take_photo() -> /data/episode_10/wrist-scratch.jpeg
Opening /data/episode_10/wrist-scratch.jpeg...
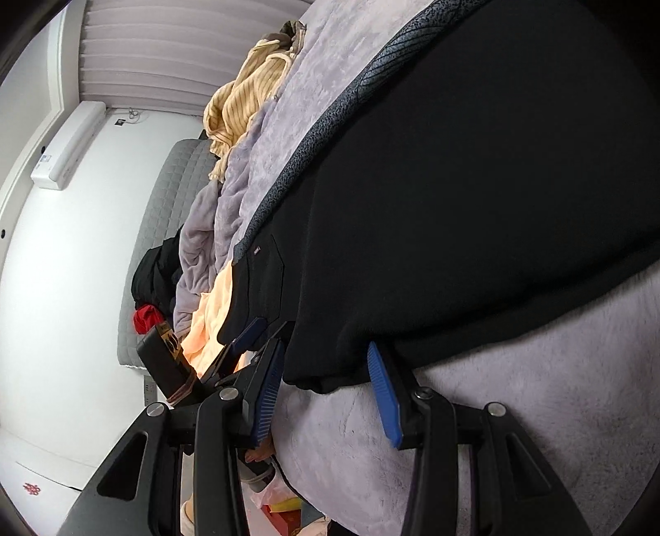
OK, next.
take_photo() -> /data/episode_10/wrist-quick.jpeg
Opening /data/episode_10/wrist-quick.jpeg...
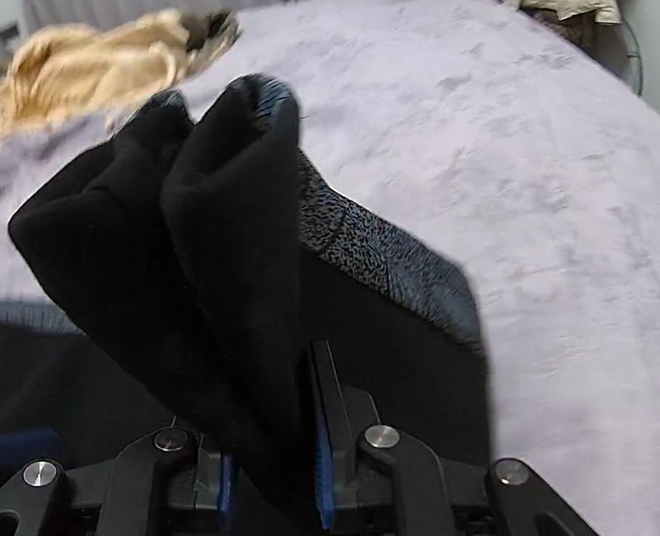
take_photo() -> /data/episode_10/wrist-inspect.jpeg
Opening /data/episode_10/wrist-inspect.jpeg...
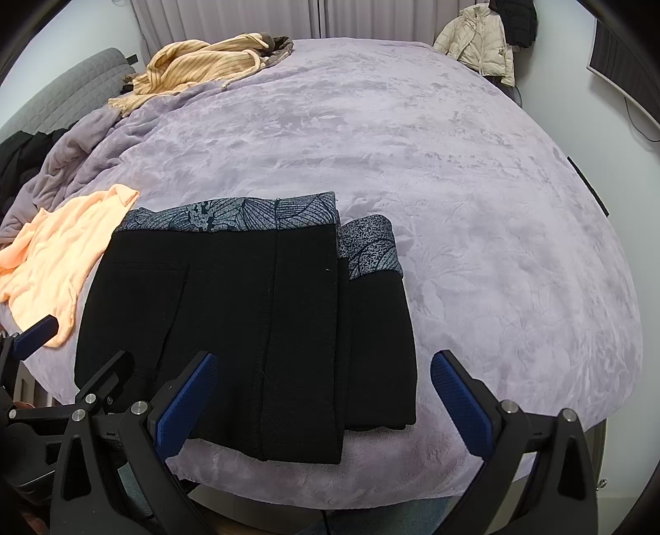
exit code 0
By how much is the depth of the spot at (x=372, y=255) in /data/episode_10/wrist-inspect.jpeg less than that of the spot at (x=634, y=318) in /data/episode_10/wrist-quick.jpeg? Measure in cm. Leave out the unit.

6.6

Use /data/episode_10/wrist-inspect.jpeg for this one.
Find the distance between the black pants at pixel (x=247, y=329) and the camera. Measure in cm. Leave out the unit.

15.4

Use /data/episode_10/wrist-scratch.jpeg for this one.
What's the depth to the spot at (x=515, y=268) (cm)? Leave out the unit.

6.8

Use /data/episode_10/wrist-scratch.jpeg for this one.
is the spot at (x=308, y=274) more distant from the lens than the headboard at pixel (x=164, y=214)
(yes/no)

no

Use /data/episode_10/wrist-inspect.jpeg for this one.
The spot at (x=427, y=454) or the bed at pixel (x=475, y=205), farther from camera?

bed at pixel (x=475, y=205)

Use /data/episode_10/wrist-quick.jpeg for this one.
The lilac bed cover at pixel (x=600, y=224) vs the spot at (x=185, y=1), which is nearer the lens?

lilac bed cover at pixel (x=600, y=224)

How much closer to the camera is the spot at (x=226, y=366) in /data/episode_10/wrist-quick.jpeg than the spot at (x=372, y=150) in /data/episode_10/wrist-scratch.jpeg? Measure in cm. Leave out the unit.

6.0

